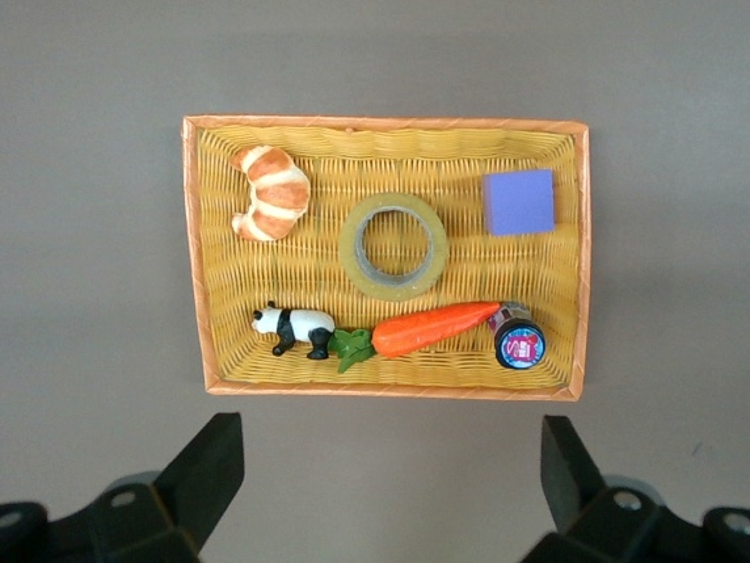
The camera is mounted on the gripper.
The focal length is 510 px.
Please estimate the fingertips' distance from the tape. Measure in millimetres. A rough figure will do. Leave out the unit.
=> 362
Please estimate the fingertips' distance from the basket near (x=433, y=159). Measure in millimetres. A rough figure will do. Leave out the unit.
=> 422
